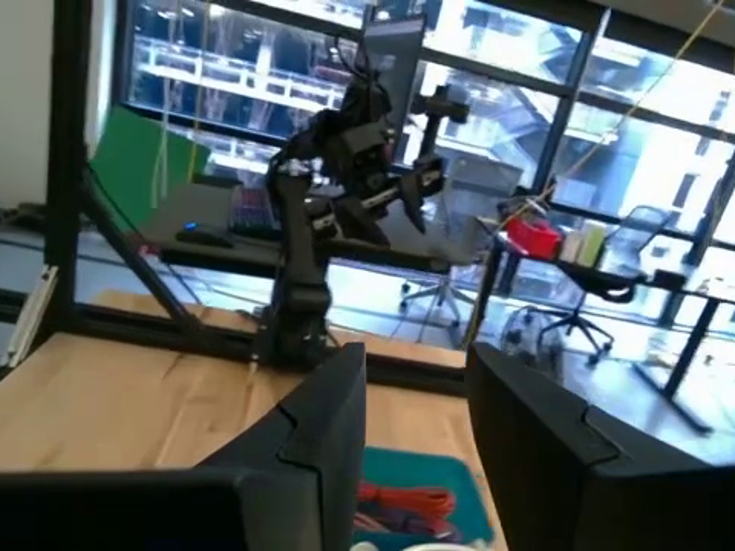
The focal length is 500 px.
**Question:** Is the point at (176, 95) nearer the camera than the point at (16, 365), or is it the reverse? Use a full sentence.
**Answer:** Of the point at (176, 95) and the point at (16, 365), the camera is closer to the point at (16, 365).

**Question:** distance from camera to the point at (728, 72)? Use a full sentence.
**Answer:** The distance from the camera to the point at (728, 72) is 3.6 m.

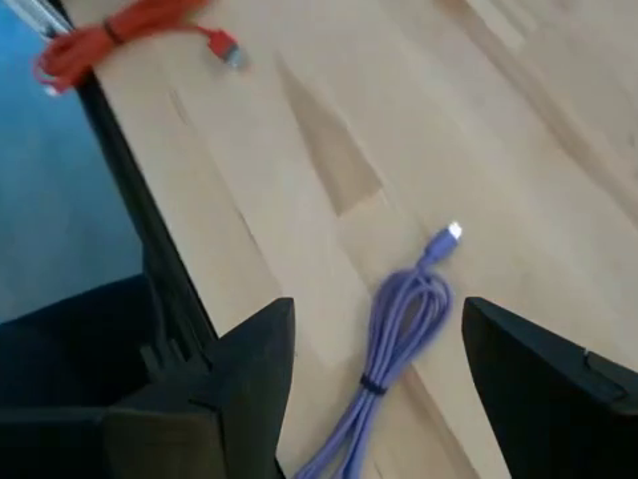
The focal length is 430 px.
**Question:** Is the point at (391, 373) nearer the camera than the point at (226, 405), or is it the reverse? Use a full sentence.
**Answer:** Of the point at (391, 373) and the point at (226, 405), the camera is closer to the point at (226, 405).

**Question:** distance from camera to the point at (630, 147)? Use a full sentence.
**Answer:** The distance from the camera to the point at (630, 147) is 0.2 m.

